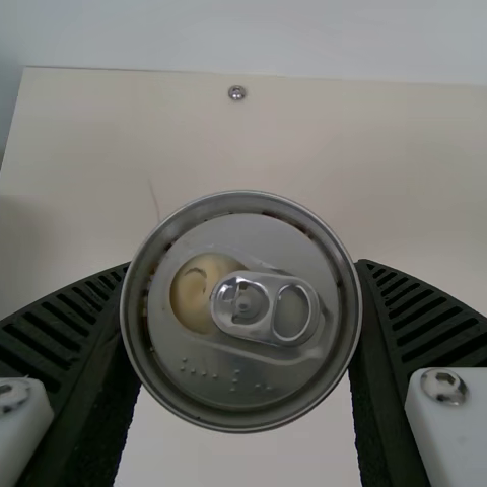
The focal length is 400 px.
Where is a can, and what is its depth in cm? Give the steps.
Location: (241, 304)
Opposite edges: (120, 311), (361, 311)
Size in pixels = 361 - 120 = 241 px
Real size ≈ 5.9 cm
Depth = focal length × real size / size in pixels = 400 × 5.9 / 241 = 9.8 cm
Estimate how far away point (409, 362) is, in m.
0.083
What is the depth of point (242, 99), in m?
0.309
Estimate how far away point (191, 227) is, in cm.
10.5
